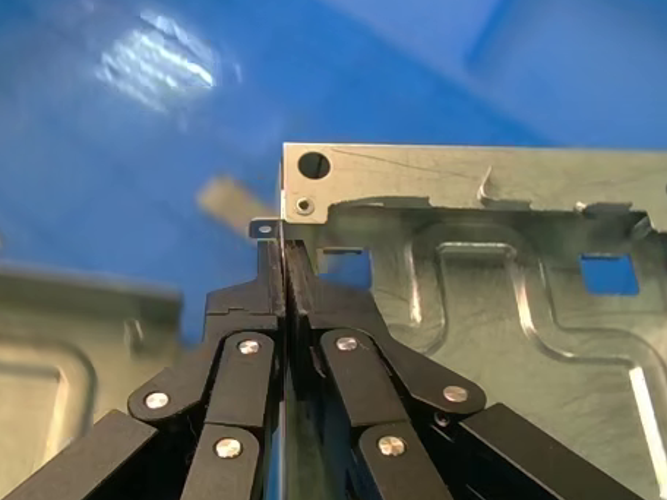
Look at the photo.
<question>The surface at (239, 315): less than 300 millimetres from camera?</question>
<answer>yes</answer>
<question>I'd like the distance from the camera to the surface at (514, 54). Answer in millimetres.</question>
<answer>Depth: 276 millimetres.</answer>
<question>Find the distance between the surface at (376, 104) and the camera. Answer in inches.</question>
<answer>11.0 inches or so.</answer>
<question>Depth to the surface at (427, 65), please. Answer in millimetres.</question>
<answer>The depth is 299 millimetres.</answer>
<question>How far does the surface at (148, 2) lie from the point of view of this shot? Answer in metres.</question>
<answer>0.278 metres from the camera.</answer>
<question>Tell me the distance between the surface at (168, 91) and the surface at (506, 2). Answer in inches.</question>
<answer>I'd say 5.5 inches.</answer>
